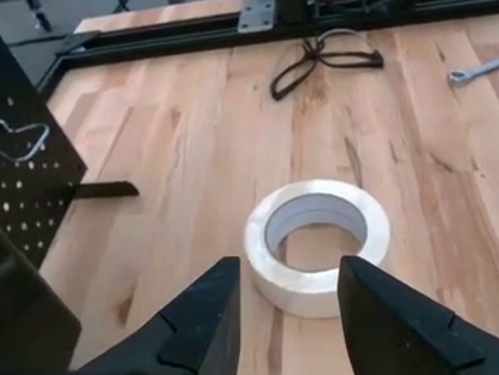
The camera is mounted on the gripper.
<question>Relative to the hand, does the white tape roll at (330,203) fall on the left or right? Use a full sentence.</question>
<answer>In this image, the white tape roll at (330,203) sits on the gripper's right.</answer>
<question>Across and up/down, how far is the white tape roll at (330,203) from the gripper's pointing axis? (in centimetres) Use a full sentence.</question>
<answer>Aligning the claw with the white tape roll at (330,203) in the end effector's frame takes 5.3 centimetres to the right and 7.8 centimetres down.</answer>
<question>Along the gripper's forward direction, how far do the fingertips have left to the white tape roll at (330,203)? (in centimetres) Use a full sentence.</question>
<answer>The white tape roll at (330,203) lies ahead of the gripper tips, along the gripper axis, by 27.0 centimetres.</answer>
